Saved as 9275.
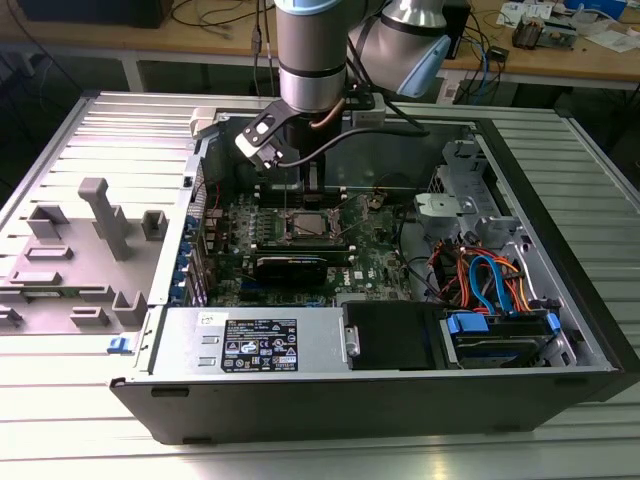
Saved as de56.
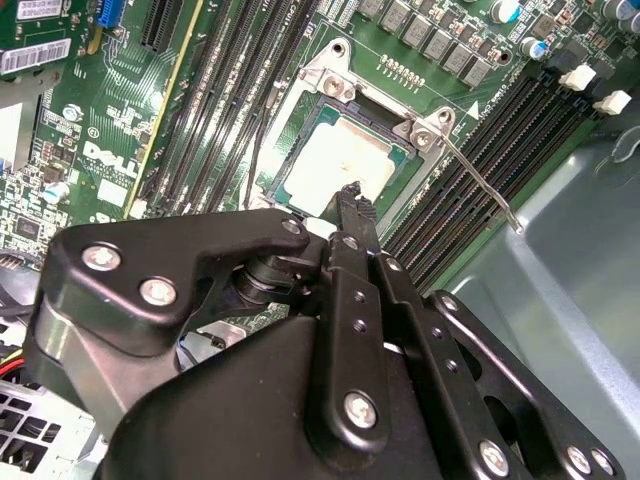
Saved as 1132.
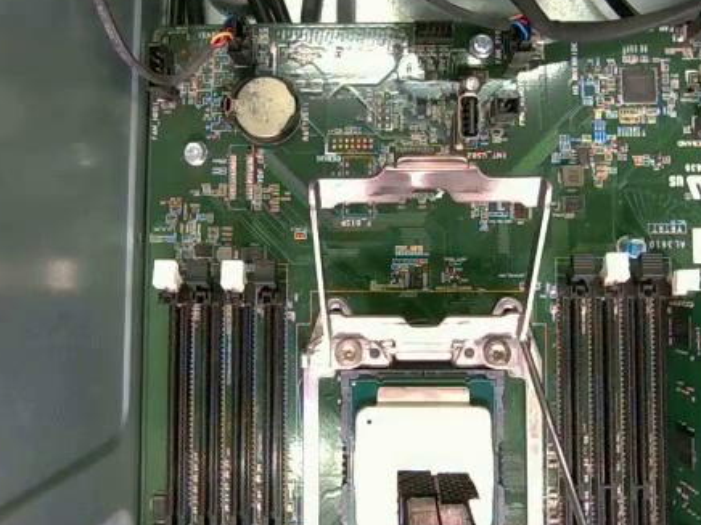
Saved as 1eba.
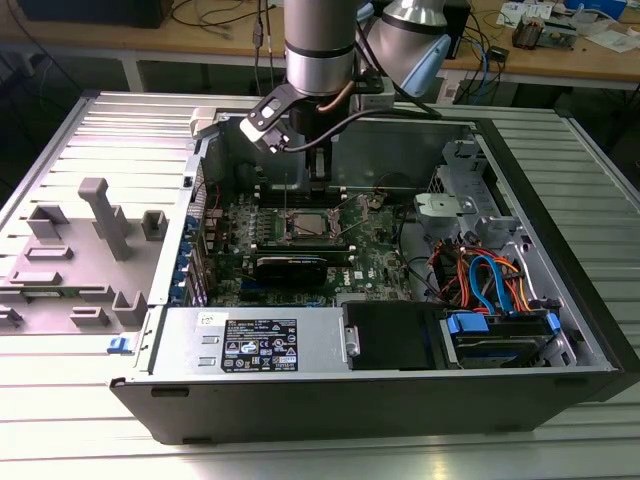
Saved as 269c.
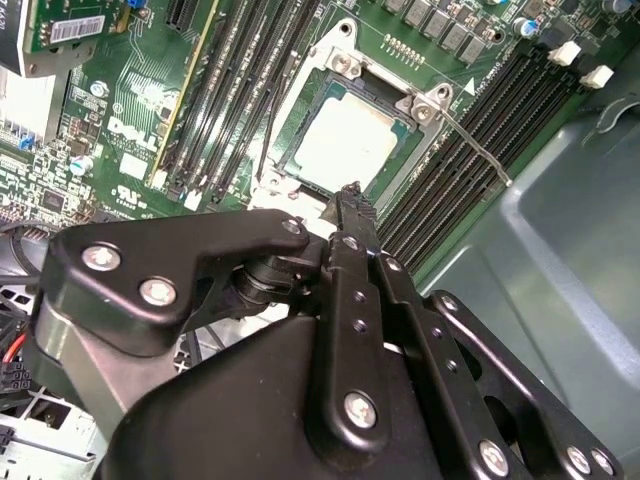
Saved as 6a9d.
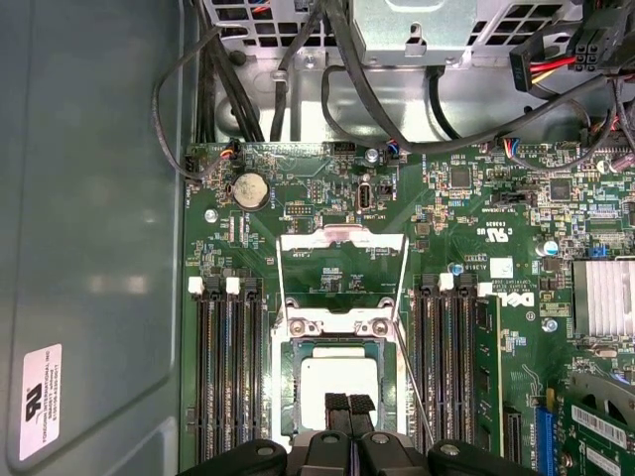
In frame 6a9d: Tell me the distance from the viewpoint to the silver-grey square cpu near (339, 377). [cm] About 21.5 centimeters.
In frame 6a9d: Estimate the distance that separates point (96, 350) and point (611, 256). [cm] About 26.7 centimeters.
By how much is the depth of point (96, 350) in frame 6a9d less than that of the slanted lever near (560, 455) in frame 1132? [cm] 4.5 centimeters.
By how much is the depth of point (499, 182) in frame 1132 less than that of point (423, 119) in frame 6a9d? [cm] 9.0 centimeters.
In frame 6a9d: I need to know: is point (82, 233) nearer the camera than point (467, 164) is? Yes.
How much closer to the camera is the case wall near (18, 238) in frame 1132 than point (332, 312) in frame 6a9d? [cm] 6.8 centimeters.
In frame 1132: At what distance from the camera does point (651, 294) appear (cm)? About 19.0 centimeters.
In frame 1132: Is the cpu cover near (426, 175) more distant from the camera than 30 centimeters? No.
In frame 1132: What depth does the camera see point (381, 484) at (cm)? About 19.6 centimeters.
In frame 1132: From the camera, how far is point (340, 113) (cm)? About 20.8 centimeters.
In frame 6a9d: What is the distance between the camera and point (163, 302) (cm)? About 20.8 centimeters.
